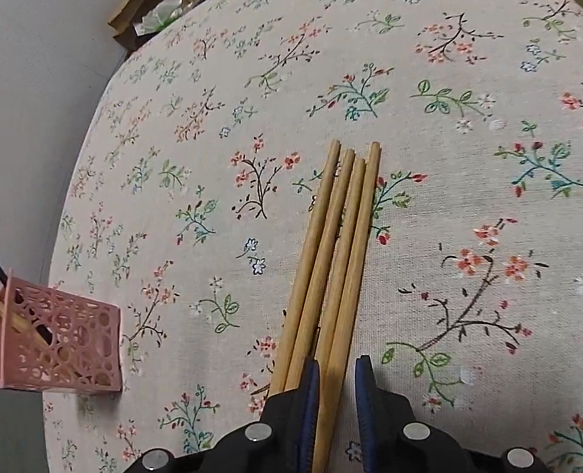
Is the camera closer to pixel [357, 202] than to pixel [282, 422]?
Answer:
No.
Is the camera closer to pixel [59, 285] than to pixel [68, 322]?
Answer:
No.
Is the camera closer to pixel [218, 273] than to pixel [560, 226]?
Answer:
No.
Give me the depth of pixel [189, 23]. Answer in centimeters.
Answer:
About 36.7 cm.
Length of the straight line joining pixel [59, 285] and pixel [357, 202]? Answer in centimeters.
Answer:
Roughly 34.2 cm in a straight line.
